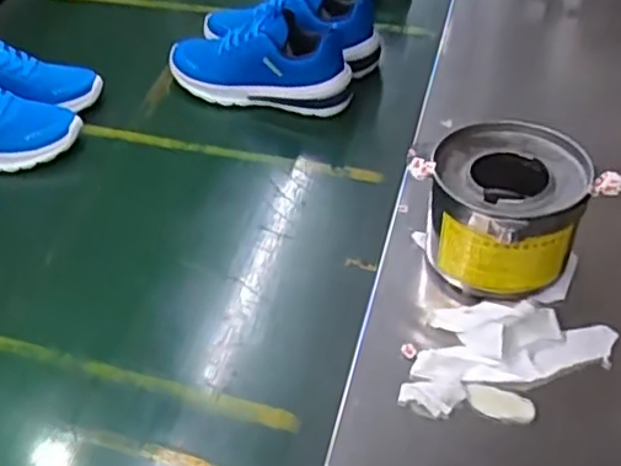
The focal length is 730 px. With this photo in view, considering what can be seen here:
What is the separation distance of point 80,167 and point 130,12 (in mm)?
469

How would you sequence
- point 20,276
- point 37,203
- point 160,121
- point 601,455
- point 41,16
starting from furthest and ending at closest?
point 41,16, point 160,121, point 37,203, point 20,276, point 601,455

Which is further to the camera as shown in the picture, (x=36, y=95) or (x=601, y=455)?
(x=36, y=95)

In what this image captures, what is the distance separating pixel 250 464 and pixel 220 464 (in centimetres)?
2.6

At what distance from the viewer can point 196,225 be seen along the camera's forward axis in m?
0.818

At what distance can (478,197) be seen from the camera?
67.2 centimetres

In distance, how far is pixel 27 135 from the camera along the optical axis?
2.891 feet

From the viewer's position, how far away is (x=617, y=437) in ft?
2.016

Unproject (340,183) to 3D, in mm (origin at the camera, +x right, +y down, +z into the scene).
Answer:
(35, -59, 870)

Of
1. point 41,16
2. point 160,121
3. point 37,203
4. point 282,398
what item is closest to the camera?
point 282,398

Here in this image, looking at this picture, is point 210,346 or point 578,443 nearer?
point 578,443

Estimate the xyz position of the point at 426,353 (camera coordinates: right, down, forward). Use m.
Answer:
(0.103, 0.108, 0.660)

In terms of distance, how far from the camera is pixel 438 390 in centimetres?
63.6

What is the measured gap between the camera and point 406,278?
2.436 ft

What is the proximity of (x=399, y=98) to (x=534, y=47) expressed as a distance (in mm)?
431

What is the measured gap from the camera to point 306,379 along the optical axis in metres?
0.687

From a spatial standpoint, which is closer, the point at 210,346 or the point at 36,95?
the point at 210,346

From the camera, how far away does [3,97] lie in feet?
2.966

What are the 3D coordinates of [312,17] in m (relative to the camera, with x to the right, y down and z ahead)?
(0.003, -0.290, 0.983)

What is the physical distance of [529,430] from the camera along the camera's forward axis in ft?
2.036

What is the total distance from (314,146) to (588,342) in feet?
1.534

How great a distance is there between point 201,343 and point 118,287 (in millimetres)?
121

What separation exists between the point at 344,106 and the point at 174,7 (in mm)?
436
